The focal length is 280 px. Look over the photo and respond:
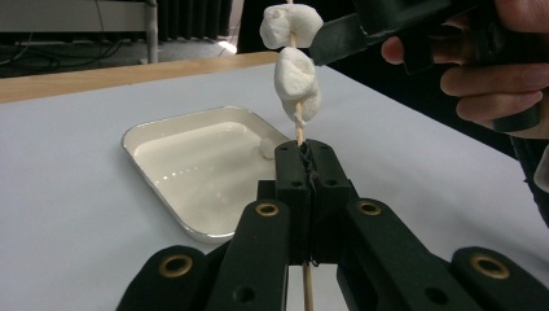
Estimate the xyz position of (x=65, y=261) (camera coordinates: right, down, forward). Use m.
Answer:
(-0.133, 0.067, 0.176)

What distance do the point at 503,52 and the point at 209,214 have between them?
0.761 feet

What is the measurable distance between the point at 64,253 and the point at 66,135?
0.13 metres

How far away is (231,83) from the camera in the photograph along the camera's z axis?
1.420ft

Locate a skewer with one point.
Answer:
(299,132)

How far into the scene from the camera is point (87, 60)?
1.64 m

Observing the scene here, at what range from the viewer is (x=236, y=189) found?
25.7cm

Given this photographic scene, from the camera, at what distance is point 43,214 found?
19.8 centimetres

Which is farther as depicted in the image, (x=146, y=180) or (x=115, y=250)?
(x=146, y=180)

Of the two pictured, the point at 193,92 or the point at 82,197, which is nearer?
the point at 82,197

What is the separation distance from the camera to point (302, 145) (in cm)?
10.5

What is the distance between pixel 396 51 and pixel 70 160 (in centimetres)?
27.7

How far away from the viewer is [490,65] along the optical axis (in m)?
0.18

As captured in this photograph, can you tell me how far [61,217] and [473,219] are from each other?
0.39 m

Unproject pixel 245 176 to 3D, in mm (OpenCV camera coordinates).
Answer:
(-28, 20, 273)

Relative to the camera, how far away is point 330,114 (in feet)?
1.41

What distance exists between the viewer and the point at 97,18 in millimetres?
1425

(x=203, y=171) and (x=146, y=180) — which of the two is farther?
(x=203, y=171)
